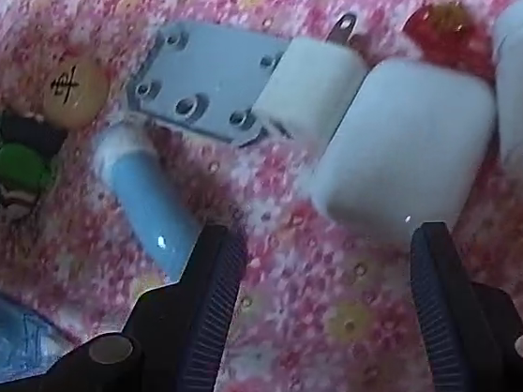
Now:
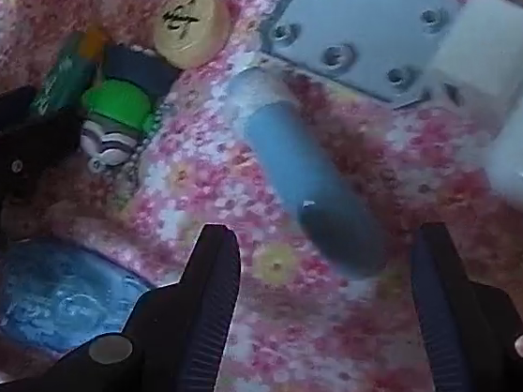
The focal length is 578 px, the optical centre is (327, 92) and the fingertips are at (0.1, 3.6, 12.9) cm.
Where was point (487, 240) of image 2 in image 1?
[324, 258]
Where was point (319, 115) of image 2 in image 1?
[178, 160]
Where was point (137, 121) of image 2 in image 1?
[35, 178]
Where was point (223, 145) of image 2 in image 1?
[102, 194]
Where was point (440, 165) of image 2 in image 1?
[280, 194]
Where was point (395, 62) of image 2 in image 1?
[236, 106]
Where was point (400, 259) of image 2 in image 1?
[248, 281]
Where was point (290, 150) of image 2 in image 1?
[147, 194]
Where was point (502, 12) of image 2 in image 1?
[316, 50]
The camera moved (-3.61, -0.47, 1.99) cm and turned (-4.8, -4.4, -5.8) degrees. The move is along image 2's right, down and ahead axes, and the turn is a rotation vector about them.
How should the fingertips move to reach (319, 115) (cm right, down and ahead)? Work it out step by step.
Same point in image 1: (178, 160)
Lens distortion: small
Without the rotation = (178, 160) rotated by (4.8, 4.4, 5.8) degrees = (222, 98)
Disparity in x = 222 - 319 = -97 px
Pixels from centre = 222 - 327 = -105 px
Depth = (focal length · move right - pixels from centre · move ahead) / disparity = (578 · (-3.61) - (-105) · 1.99) / (-97) = (-2086.58 - (-208.95)) / (-97) = -1877.63 / (-97) = 19.4 cm
Right of the camera = (x - centre x) · depth / focal length = (319 - 327) · 19.4 / 578 = -0.3 cm
Down from the camera = (y - centre y) · depth / focal length = (115 - 92) · 19.4 / 578 = 0.8 cm
Offset = (right, down, depth) - fingertips = (-0.3, 0.8, 19.4) - (0.1, 3.6, 12.9) = (-0.4, -2.8, 6.5) cm
If I closed now, would that point be between the fingertips? no
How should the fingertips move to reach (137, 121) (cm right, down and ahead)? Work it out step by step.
Same point in image 1: (35, 178)
Lens distortion: too large to triangulate
Estimated depth ≈ 20.3 cm
Right of the camera ≈ -6.9 cm
Down from the camera ≈ 1.0 cm
Offset = (right, down, depth) - fingertips = (-6.9, 1.0, 20.3) - (0.1, 3.6, 12.9) = (-7.0, -2.6, 7.4) cm
If I closed now, would that point be between the fingertips? no
